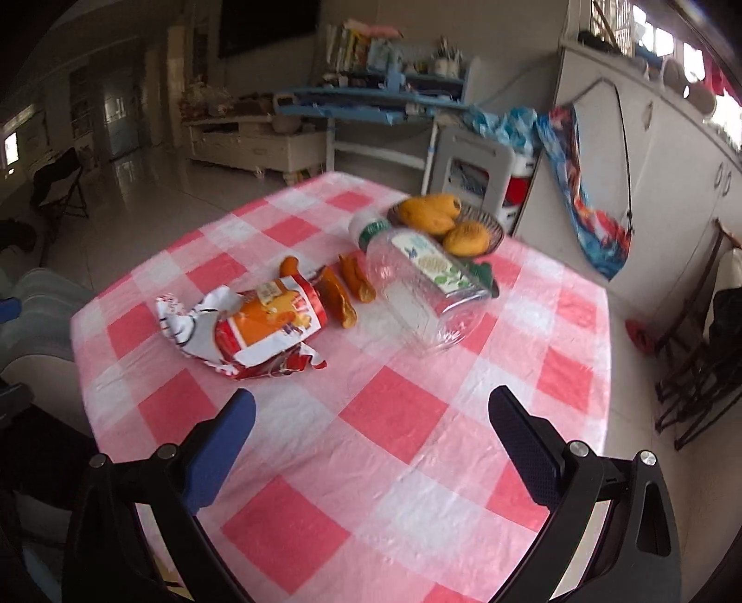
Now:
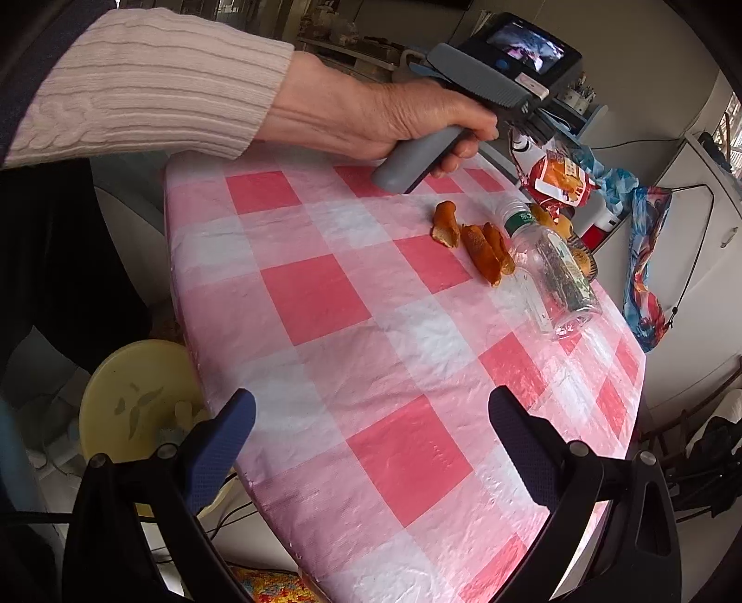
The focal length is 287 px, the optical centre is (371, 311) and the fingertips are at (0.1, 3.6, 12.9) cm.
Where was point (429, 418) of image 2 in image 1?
[289, 496]
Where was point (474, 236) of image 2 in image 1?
[319, 281]
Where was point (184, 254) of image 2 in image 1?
[91, 410]
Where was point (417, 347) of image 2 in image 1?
[266, 430]
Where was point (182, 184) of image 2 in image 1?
[81, 346]
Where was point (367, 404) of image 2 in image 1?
[229, 496]
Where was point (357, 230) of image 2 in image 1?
[204, 332]
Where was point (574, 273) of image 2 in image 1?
[433, 268]
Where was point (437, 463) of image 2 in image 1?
[308, 535]
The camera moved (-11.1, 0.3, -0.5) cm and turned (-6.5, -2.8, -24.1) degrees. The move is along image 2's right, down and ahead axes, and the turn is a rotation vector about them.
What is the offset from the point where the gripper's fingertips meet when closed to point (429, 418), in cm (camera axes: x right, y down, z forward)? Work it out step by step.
In image 1: (289, 496)
Lens distortion: too large to triangulate
Estimated depth ≈ 15.5 cm
Right of the camera ≈ 3.3 cm
Down from the camera ≈ 6.2 cm
From the fingertips = (right, down, depth) − fingertips = (3.3, 6.2, 15.5) − (0.1, 3.6, 12.9) = (3.2, 2.6, 2.6) cm
Is that point where the fingertips would close? no
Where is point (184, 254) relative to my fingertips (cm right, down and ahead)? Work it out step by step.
In image 1: (91, 410)
Lens distortion: too large to triangulate
Estimated depth ≈ 15.9 cm
Right of the camera ≈ -12.5 cm
Down from the camera ≈ -3.8 cm
From the fingertips = (right, down, depth) − fingertips = (-12.5, -3.8, 15.9) − (0.1, 3.6, 12.9) = (-12.6, -7.4, 3.0) cm
Is that point where the fingertips would close? no
